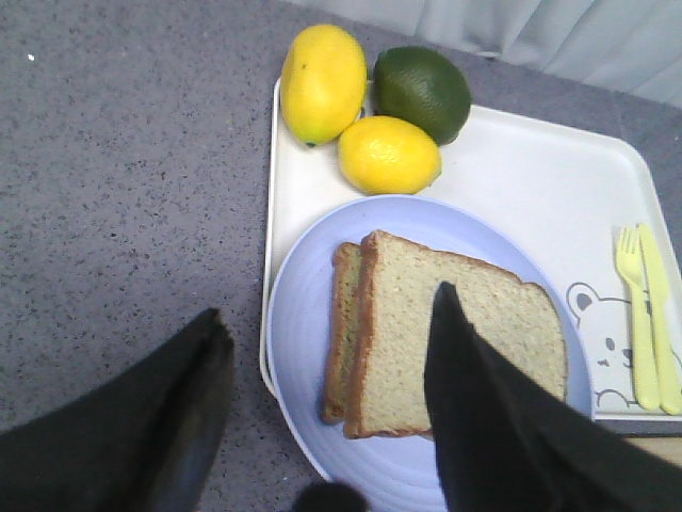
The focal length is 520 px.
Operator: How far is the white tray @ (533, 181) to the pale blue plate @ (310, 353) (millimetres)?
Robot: 276 mm
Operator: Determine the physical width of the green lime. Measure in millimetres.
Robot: 79 mm
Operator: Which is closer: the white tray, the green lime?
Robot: the green lime
